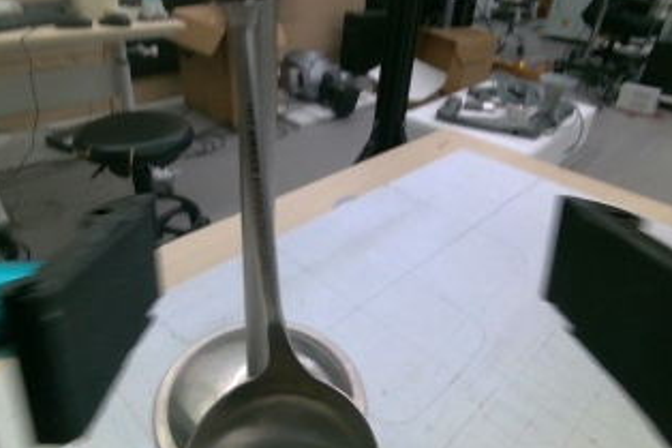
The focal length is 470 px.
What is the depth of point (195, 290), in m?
0.430
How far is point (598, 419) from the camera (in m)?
0.333
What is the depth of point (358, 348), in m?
0.382
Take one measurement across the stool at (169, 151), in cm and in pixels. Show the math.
True span ~ 23.4 cm
Edges: (133, 185), (192, 131)
Apparent span = sqrt((192 - 133)**2 + (185 - 131)**2) = 80 px
